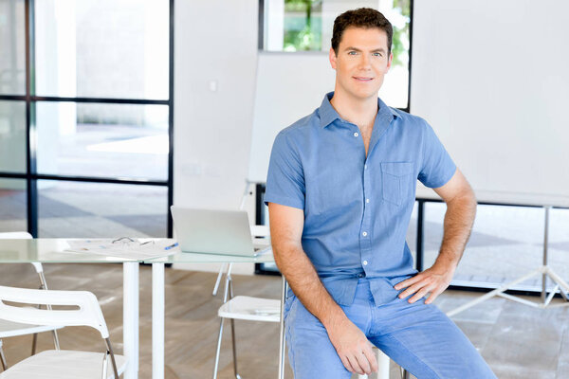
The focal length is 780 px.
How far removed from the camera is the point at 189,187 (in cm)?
620

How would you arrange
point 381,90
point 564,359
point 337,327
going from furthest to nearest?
point 381,90
point 564,359
point 337,327

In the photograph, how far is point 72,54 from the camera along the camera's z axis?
6496 millimetres

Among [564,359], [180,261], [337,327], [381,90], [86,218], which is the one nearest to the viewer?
[337,327]

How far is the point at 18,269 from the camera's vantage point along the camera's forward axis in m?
6.21

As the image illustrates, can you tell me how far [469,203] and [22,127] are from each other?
5.12 meters

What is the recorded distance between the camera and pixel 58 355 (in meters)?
2.68

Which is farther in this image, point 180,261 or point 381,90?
point 381,90

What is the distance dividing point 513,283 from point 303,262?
9.01 ft

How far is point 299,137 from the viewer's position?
2281 millimetres

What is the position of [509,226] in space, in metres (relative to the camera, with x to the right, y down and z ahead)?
(1.70, 0.28, 5.85)

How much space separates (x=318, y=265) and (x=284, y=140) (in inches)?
15.1

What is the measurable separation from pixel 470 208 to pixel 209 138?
3889 mm

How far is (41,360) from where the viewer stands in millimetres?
2623

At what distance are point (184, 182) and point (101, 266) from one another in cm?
98

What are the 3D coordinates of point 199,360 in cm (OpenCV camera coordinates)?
(-44, 88, 400)

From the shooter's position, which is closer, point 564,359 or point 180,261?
point 180,261

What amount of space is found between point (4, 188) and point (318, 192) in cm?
515

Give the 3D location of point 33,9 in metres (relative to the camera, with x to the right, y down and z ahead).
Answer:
(-2.12, -1.52, 6.54)

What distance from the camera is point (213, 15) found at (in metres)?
6.01

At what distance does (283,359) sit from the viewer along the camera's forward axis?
2.73 meters

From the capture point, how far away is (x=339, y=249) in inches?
89.4

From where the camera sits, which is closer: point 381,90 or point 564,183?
point 564,183
